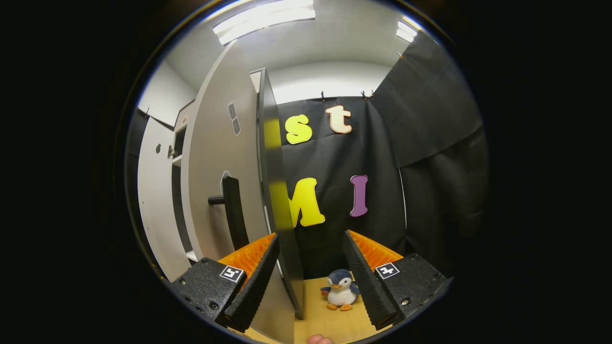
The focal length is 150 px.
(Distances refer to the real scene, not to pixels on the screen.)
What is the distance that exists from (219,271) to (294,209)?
2.546ft

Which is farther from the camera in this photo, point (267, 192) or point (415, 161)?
point (415, 161)

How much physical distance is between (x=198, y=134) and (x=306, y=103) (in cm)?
99.6

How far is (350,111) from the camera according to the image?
0.89 m

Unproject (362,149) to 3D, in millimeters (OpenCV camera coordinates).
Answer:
(364, -251, 863)

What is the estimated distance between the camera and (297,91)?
91.7 centimetres

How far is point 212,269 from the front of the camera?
0.06 meters

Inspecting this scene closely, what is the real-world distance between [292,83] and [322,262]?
5.188 ft

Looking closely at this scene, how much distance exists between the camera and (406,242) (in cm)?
76.4

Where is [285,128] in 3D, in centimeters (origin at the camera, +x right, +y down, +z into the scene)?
(-13.9, -40.7, 88.1)

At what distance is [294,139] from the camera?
2.863 ft

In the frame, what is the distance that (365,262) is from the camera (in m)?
0.08

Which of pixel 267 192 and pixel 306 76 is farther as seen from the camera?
pixel 306 76

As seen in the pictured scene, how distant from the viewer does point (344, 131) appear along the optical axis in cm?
87.2

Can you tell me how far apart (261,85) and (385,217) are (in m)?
1.03

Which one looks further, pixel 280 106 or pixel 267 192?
pixel 280 106

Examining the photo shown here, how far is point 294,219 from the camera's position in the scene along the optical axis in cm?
82.4
